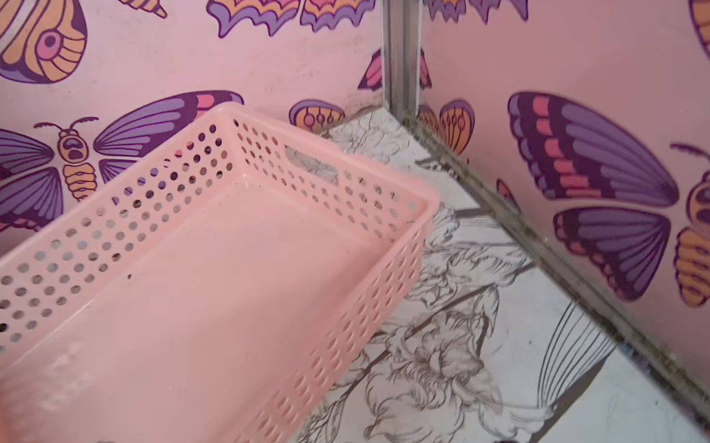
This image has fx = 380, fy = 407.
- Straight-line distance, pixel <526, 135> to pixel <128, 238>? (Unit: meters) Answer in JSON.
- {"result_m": 0.383}
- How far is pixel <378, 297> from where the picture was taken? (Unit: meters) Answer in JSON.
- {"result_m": 0.262}
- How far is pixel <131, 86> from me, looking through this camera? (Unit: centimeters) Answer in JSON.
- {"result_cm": 38.6}
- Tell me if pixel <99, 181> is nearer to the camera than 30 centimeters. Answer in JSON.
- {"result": false}
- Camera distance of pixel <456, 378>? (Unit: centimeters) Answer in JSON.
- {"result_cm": 26.5}
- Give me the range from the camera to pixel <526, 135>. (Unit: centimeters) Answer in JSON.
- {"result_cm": 36.9}
